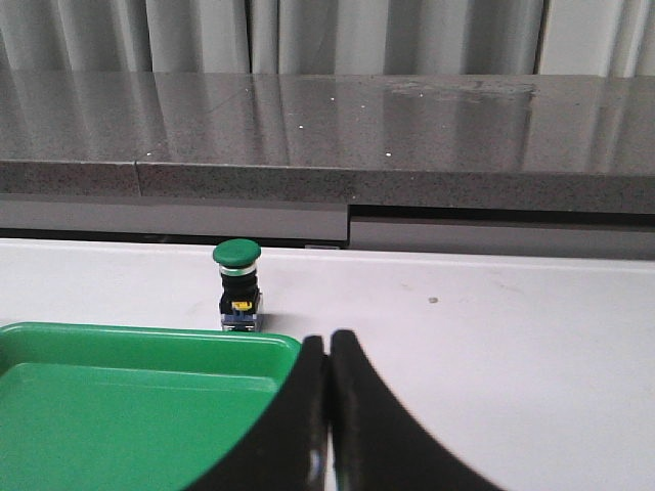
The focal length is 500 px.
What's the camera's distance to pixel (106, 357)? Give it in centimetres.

38.7

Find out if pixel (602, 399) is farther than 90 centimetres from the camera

no

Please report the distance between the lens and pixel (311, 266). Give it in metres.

0.527

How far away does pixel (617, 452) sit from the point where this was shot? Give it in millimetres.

316

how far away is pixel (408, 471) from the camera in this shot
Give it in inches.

2.5

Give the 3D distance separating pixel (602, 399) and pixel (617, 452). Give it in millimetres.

48

